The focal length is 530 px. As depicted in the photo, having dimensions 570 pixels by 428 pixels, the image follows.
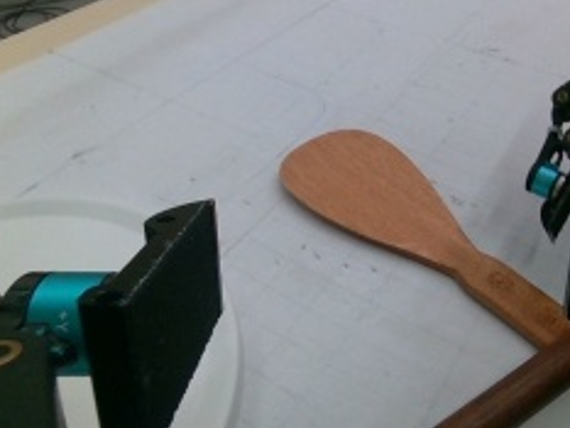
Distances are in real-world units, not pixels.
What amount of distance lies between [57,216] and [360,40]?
0.28m

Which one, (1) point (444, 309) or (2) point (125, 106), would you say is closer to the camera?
(1) point (444, 309)

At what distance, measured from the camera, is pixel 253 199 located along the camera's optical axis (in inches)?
12.16

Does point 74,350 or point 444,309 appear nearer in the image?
point 74,350

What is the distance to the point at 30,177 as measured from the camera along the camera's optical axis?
1.079ft

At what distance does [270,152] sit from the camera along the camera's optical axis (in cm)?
34.0

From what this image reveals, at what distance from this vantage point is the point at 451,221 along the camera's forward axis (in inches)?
11.03

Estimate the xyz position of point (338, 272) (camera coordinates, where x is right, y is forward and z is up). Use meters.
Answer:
(0.028, 0.268, -0.030)

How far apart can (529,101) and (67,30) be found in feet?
1.27

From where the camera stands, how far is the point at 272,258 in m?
0.28

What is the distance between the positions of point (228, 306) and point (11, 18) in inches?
81.99

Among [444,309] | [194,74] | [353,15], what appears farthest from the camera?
[353,15]

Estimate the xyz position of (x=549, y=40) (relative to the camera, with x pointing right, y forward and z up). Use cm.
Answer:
(23.5, 44.7, 15.5)

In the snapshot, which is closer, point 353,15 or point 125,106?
point 125,106

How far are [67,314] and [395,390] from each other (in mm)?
171

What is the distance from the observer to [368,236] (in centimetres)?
27.6

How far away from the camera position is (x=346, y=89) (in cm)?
39.2

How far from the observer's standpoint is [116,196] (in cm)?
31.4

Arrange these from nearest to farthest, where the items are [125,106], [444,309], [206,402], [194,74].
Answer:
[206,402] < [444,309] < [125,106] < [194,74]

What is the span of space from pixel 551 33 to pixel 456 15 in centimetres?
8.8

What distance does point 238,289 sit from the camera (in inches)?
10.34

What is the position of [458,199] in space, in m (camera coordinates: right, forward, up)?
(0.103, 0.303, 0.009)

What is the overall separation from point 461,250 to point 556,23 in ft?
1.09
